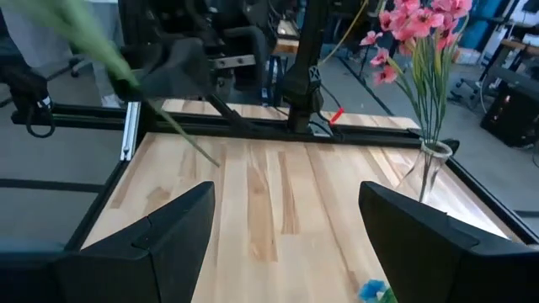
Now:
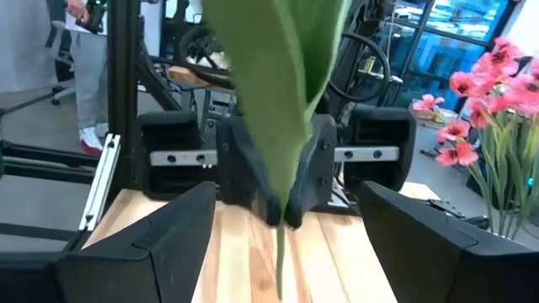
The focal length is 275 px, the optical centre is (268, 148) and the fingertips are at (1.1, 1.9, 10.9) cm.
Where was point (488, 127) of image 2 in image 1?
[411, 53]
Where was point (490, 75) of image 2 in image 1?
[400, 11]
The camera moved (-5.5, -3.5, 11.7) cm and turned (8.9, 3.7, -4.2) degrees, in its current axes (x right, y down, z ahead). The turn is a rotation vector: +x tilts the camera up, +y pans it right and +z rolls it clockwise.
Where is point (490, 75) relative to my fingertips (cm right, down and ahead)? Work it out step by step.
Same point in image 1: (400, 11)
Lens distortion: small
Corrected for the turn = (400, 11) rotated by (-8.9, -3.7, 4.2) degrees = (379, 72)
Disparity in x = 379 - 490 = -111 px
Pixels from centre = 379 - 268 = 111 px
Depth = (focal length × move right - pixels from centre × move ahead) / disparity = (275 × (-5.5) - 111 × 11.7) / (-111) = (-1512.5 - 1298.7) / (-111) = -2811.2 / (-111) = 25.3 cm
Right of the camera ≈ 20.8 cm
Down from the camera ≈ -6.8 cm
From the fingertips = (right, down, depth) - fingertips = (20.8, -6.8, 25.3) - (1.1, 1.9, 10.9) = (19.7, -8.7, 14.4) cm
Would the fingertips close on that exact spot? no
